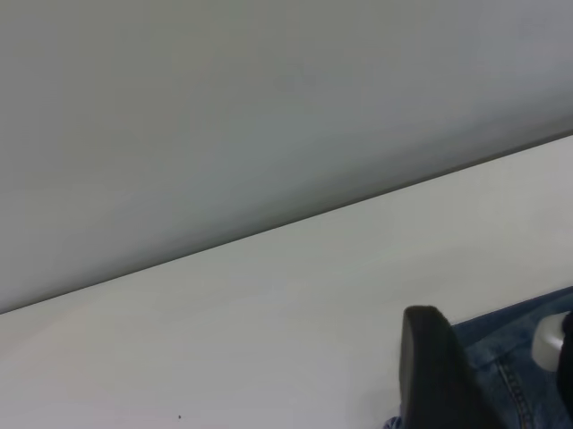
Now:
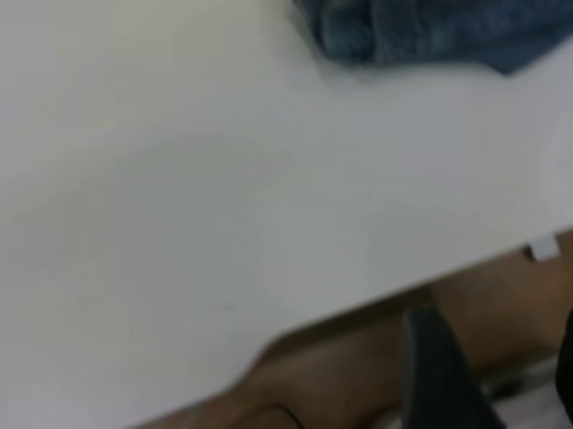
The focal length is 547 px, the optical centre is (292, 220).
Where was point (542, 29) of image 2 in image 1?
out of view
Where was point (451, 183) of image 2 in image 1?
out of view
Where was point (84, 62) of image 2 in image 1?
out of view
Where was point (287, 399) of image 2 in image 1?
out of view
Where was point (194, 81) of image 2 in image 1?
out of view
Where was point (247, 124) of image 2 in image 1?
out of view
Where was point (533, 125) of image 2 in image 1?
out of view
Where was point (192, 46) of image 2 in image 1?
out of view
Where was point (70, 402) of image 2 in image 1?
out of view
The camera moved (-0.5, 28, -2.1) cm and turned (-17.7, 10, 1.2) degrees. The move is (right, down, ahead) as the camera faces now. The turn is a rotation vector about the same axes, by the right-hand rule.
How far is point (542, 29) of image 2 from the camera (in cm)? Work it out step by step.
In image 1: out of view, so can't triangulate
Estimated depth ≈ 49.6 cm
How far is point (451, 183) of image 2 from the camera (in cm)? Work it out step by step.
In image 1: out of view, so can't triangulate
Estimated depth ≈ 50.1 cm
